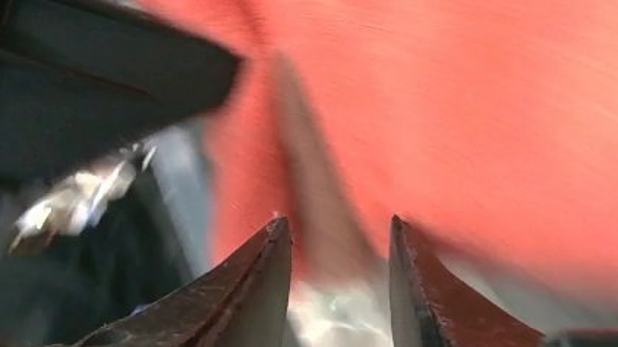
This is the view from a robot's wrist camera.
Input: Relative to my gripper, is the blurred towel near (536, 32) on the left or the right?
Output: right
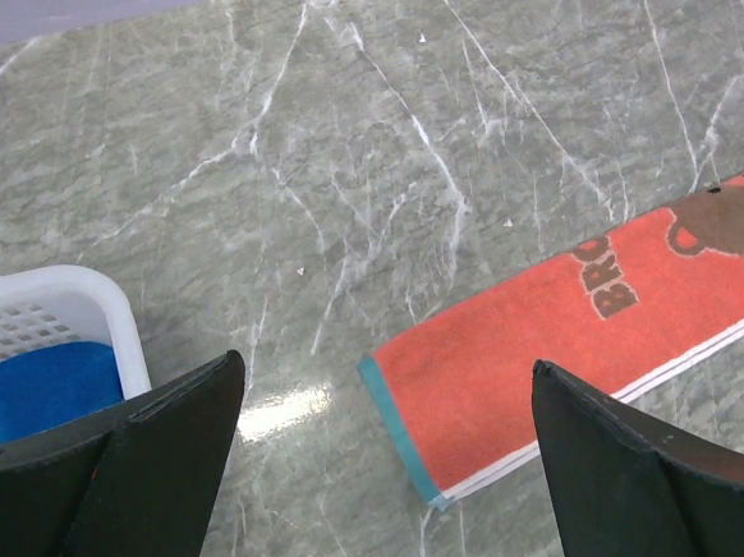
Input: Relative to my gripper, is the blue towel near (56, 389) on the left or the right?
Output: left
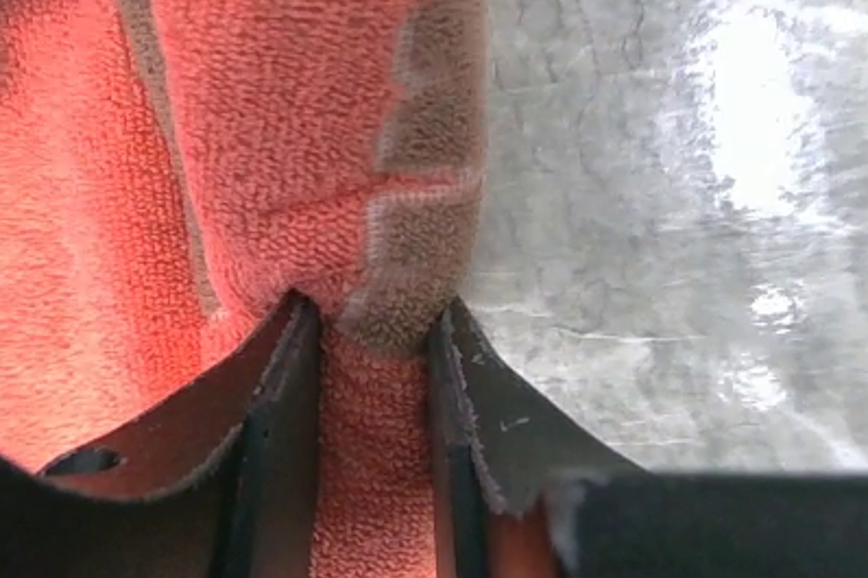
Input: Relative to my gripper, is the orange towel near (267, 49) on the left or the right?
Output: left
